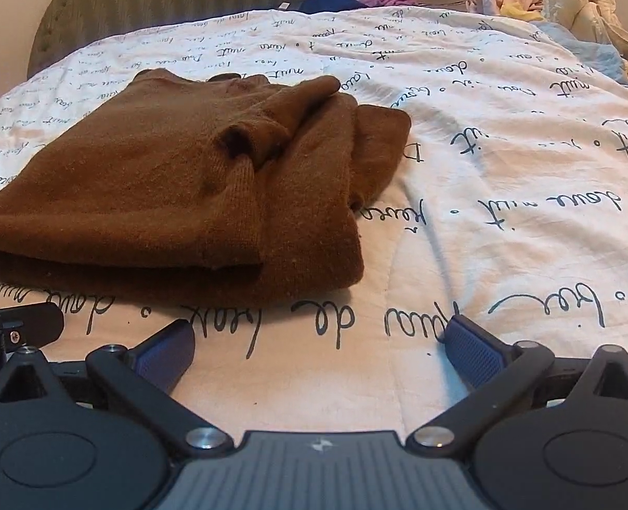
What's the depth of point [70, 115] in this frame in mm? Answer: 365
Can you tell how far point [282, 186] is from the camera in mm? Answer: 161
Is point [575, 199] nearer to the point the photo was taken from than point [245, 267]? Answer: no
